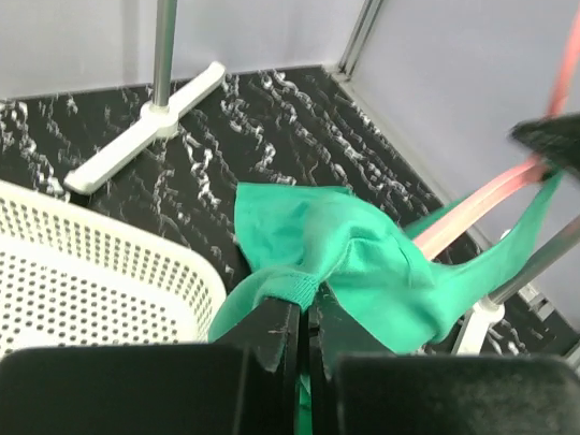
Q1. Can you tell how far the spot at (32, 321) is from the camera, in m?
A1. 0.456 m

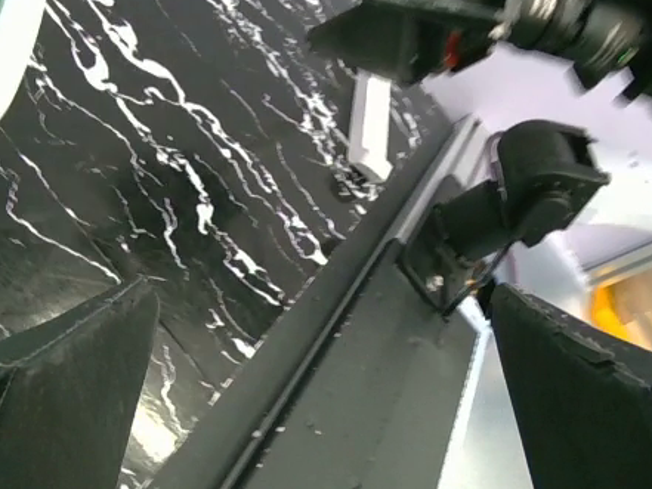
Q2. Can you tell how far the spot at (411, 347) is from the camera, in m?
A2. 0.434 m

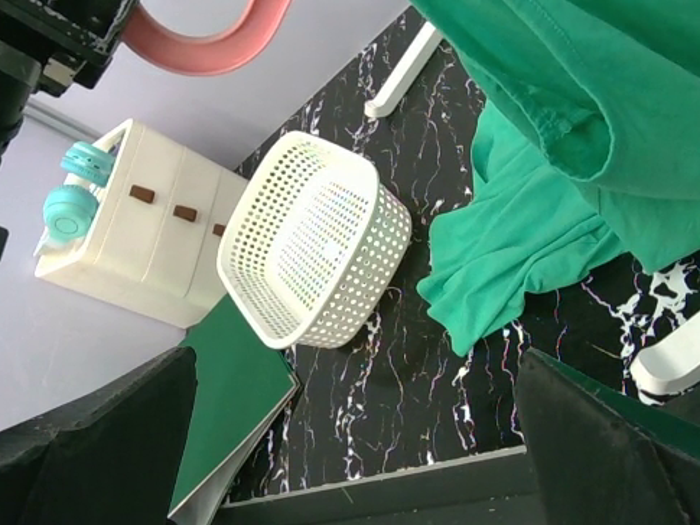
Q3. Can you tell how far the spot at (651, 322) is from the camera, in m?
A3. 0.404 m

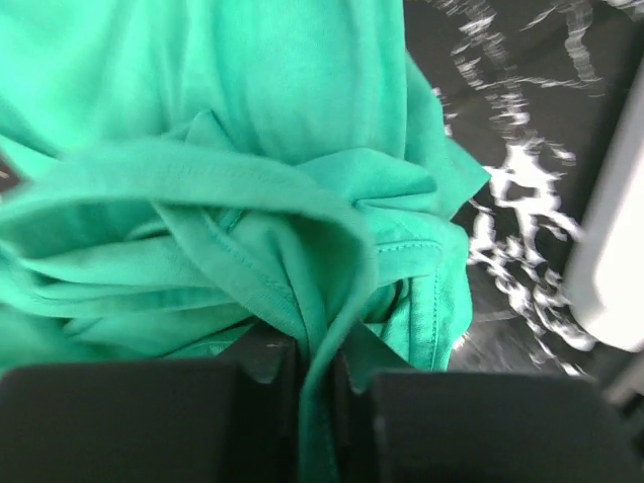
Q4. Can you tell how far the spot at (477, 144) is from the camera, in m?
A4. 0.183 m

